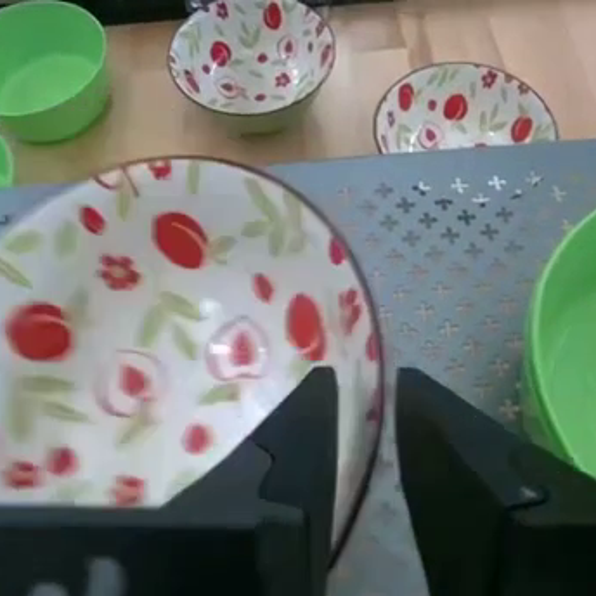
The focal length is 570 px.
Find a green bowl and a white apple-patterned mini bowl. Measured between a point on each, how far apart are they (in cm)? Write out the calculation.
Green bowl: at (26, 71), depth ≈ 48.7 cm
White apple-patterned mini bowl: at (458, 104), depth ≈ 41.8 cm
Difference across the image ≈ 36.1 cm
Depth difference = 48.7 - 41.8 = 6.9 cm
Total distance = √(difference across the image² + depth difference²) = √(36.1² + 6.9²) = 36.8 cm
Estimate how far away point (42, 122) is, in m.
0.437
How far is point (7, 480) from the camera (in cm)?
14.5
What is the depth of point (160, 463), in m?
0.157
